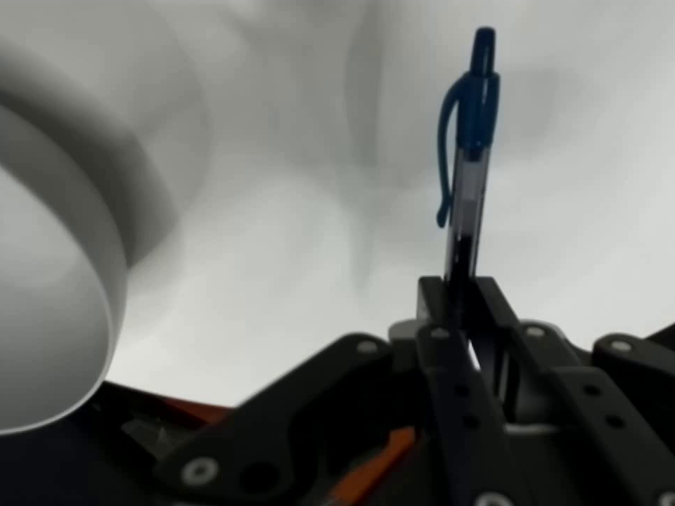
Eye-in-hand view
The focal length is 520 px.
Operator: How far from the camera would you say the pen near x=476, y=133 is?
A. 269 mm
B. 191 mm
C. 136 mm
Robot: C
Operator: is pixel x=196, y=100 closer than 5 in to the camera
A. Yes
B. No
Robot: B
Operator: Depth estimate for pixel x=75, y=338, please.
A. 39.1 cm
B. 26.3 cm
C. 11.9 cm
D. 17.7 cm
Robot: B
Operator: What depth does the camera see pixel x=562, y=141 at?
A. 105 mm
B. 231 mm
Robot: B
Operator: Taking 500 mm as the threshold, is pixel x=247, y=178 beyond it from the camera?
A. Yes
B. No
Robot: B
